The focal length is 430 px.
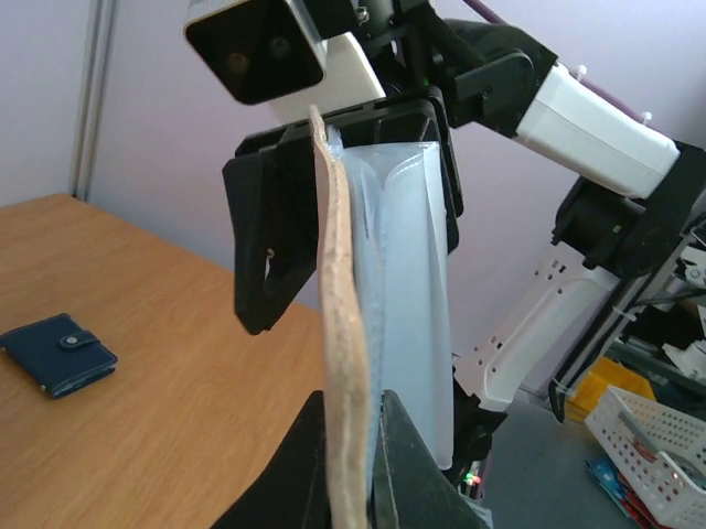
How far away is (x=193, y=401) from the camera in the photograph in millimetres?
521

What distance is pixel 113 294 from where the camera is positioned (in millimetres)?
629

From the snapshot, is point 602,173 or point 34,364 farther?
point 34,364

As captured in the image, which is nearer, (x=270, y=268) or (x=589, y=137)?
(x=270, y=268)

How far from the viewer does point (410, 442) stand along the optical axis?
2.66 inches

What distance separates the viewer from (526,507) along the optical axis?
1.873 feet

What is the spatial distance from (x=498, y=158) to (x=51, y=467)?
701 mm

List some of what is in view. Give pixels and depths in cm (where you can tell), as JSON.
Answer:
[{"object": "small dark blue wallet", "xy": [57, 353], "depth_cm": 48.2}, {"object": "beige cover", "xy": [340, 331]}]

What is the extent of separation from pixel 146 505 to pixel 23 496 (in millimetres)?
98

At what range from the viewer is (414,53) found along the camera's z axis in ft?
0.820

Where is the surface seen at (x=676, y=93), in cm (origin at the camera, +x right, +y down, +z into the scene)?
(48.1, -24.7, 62.8)

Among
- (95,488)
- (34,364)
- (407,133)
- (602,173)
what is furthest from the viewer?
(34,364)

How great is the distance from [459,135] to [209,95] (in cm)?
43.4

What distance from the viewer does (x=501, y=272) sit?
77.4 cm

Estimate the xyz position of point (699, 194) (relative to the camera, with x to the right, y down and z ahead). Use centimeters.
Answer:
(29.9, -5.7, 36.5)

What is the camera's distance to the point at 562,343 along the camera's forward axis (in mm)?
795

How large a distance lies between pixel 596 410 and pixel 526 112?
2.174 ft

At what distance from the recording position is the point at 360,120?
0.173 m
